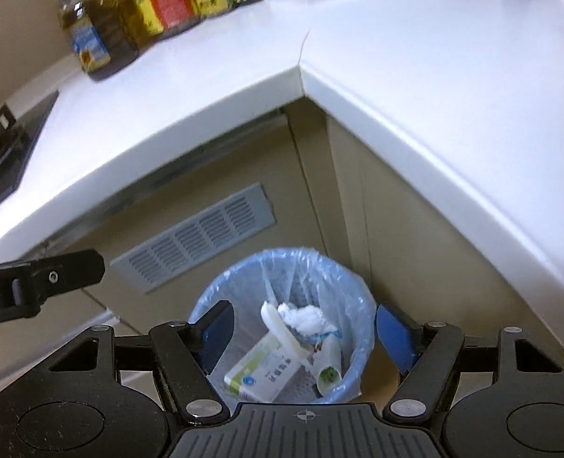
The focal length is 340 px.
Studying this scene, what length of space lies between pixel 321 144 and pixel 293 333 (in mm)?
278

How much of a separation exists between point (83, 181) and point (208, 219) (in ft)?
0.577

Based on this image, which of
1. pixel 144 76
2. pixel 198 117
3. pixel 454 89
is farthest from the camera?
pixel 144 76

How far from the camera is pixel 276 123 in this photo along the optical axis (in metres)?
0.391

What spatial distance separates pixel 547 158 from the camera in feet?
0.584

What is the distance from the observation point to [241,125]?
0.377 meters

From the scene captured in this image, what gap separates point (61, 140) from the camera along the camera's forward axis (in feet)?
1.362

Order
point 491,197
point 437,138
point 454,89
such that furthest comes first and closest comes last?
point 454,89, point 437,138, point 491,197

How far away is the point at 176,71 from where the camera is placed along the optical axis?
0.430 metres

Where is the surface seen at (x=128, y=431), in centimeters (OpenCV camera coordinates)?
(-2.7, 3.5, 4.9)

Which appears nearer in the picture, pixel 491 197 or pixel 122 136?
pixel 491 197

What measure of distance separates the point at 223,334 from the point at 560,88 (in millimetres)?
331

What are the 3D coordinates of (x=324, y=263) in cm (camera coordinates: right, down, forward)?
(5.6, 4.7, 46.2)

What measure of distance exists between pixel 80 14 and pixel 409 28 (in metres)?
0.524

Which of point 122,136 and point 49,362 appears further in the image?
point 122,136

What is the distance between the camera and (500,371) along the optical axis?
0.201 ft

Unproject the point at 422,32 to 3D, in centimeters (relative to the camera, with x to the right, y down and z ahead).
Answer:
(15.9, -22.8, 33.2)

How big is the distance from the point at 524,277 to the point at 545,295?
1.7 centimetres

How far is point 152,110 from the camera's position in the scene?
1.189ft

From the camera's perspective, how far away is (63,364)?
6.9 centimetres

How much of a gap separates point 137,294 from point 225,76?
1.084 feet

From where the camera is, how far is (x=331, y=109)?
0.310 metres

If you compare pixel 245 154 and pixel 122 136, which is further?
pixel 245 154
